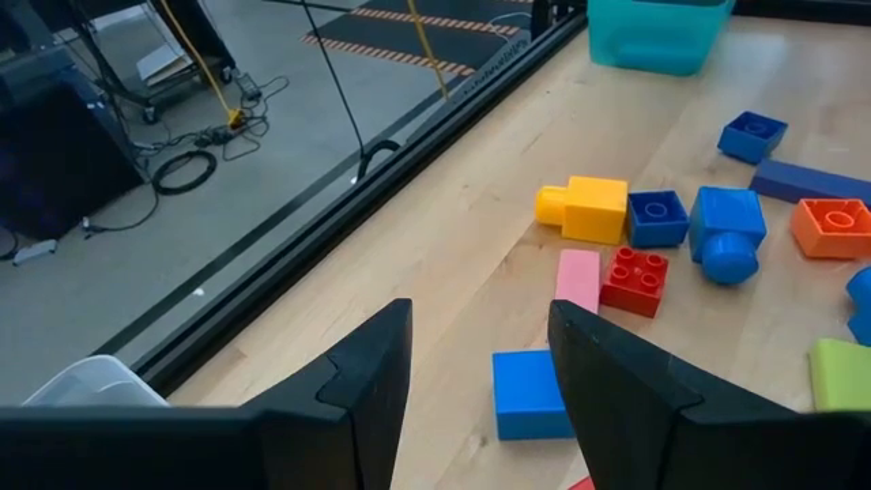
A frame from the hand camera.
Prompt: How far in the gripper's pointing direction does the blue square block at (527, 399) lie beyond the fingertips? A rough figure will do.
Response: 7 centimetres in the pointing direction.

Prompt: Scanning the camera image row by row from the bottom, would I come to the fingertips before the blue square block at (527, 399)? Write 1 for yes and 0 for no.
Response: 0.

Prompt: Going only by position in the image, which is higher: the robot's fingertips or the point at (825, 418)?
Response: The robot's fingertips are higher in the image.

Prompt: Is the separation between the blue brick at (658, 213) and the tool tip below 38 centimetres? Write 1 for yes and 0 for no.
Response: 1

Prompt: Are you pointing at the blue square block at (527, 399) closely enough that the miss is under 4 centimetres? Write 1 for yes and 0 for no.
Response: 0

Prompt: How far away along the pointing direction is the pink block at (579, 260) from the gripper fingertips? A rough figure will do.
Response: Roughly 16 centimetres ahead of the tips.

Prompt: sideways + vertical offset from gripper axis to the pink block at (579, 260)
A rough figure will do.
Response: It's 7 centimetres right and 4 centimetres down.

